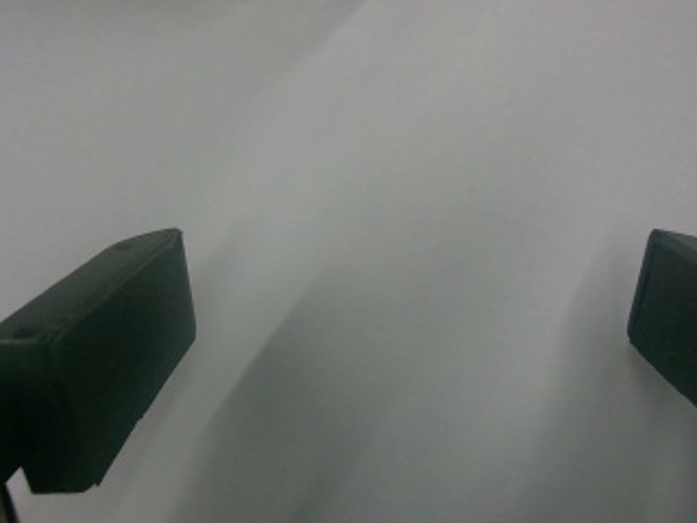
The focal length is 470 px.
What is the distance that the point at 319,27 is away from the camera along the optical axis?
0.520 ft

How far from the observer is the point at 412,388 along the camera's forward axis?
0.338 feet

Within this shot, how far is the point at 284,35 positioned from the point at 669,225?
0.13 m

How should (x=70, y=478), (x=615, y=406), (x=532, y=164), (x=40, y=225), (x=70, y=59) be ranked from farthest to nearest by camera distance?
(x=70, y=59)
(x=40, y=225)
(x=532, y=164)
(x=615, y=406)
(x=70, y=478)

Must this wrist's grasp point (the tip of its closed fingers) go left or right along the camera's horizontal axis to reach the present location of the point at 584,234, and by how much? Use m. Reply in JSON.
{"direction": "right", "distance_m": 0.040}

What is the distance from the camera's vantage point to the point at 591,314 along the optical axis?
0.10 metres

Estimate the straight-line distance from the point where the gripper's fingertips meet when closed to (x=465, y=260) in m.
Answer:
0.01

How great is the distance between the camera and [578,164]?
0.12 m

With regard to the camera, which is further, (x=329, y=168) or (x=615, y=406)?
(x=329, y=168)

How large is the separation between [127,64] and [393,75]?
0.09 metres

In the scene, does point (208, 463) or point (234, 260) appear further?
point (234, 260)

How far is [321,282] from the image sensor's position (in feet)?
0.39

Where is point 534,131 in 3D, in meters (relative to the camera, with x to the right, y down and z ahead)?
(0.051, -0.035, 0.126)

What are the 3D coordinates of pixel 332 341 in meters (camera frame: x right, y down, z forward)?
(-0.004, 0.019, 0.111)

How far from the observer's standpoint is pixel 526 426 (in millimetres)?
95

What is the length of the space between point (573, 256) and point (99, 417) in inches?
3.94

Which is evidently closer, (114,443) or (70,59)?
(114,443)

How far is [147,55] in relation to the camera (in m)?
0.17

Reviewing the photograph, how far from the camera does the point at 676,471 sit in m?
0.09

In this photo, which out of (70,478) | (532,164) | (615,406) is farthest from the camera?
(532,164)

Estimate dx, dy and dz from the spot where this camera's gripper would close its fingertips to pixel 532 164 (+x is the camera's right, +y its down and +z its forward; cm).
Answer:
(3.1, -2.8, 1.1)

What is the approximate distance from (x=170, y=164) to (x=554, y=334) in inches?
4.56

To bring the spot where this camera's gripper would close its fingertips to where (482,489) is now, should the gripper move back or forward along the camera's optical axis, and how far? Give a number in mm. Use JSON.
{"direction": "back", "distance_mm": 18}

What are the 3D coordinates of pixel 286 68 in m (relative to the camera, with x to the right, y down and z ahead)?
(-0.020, -0.062, 0.153)

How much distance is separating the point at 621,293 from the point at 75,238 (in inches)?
5.68

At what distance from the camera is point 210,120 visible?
149mm
